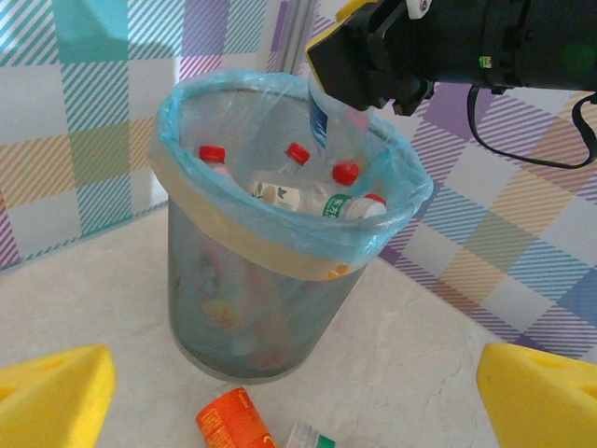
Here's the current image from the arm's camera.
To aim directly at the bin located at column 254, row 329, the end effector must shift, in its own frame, down.
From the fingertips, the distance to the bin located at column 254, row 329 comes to 28.8 centimeters.
